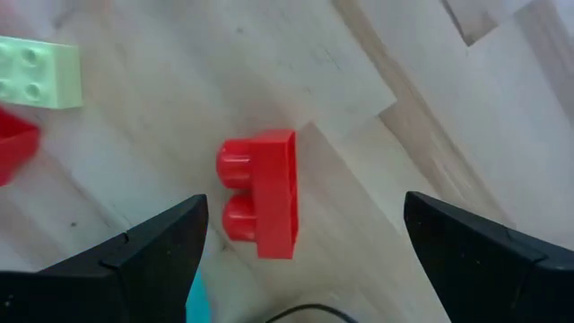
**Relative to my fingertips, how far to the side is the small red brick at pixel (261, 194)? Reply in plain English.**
Just about 2.3 centimetres to the left.

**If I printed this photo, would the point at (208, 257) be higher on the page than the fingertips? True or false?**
False.

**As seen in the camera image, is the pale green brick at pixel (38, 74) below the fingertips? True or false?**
False.

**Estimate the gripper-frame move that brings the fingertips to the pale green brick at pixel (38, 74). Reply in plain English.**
Move 13.1 centimetres to the left, 4.6 centimetres up and 5.0 centimetres forward.

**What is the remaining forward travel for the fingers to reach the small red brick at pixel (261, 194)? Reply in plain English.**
That'd be 3.2 centimetres.

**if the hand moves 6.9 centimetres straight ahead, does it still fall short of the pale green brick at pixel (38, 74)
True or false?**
False

